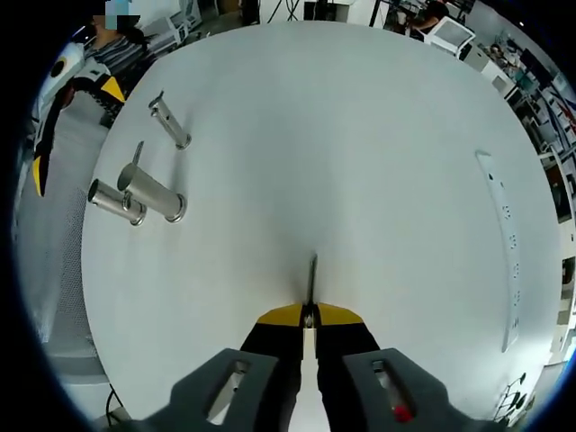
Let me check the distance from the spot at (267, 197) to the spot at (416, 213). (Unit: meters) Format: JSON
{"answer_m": 0.122}
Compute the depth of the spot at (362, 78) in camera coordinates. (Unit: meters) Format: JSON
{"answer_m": 0.188}
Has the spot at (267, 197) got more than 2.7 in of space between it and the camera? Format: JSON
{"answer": true}
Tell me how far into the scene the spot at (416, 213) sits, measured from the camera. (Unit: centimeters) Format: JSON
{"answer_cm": 13.9}
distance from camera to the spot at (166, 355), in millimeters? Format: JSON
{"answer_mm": 105}
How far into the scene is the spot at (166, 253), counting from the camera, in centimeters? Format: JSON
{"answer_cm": 12.9}
